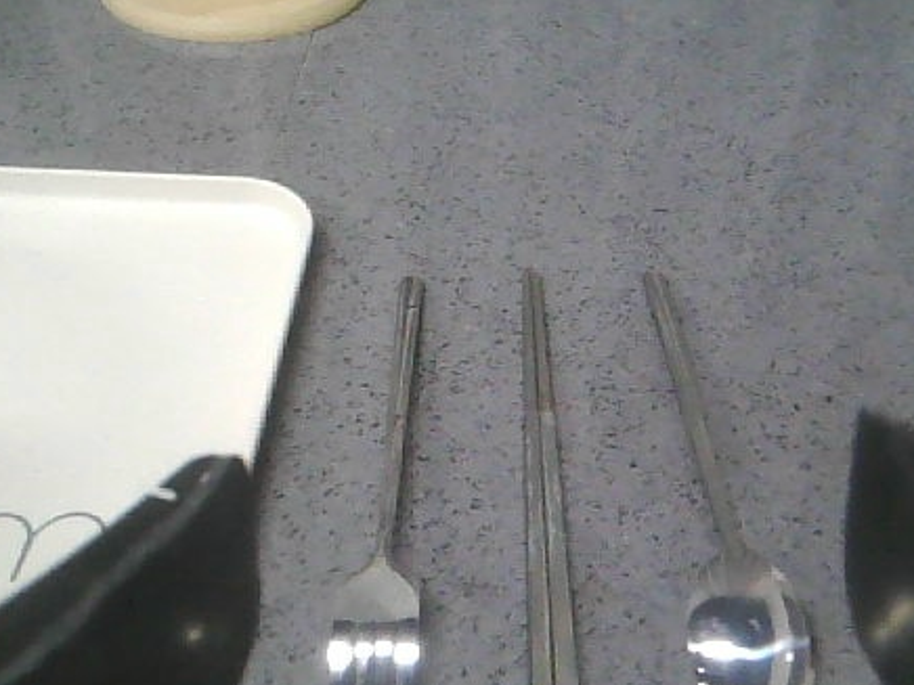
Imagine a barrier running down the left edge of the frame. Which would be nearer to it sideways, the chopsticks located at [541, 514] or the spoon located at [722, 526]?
the chopsticks
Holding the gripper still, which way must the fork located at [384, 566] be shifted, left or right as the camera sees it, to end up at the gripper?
right
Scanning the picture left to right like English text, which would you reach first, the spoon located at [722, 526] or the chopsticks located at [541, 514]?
the chopsticks
